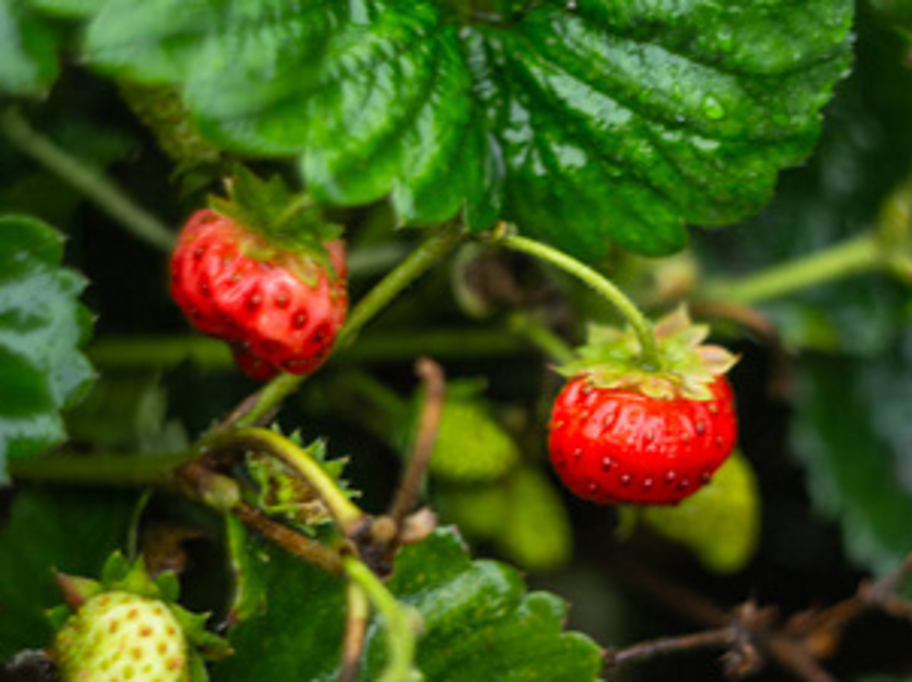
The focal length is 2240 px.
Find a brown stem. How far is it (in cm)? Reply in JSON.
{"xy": [671, 647], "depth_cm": 26.2}
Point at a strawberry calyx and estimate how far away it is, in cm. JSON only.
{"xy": [643, 377], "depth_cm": 24.4}
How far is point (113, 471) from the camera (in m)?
0.253
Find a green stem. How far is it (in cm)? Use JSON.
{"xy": [365, 313], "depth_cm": 24.4}
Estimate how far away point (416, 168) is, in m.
0.237
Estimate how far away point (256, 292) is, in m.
0.231
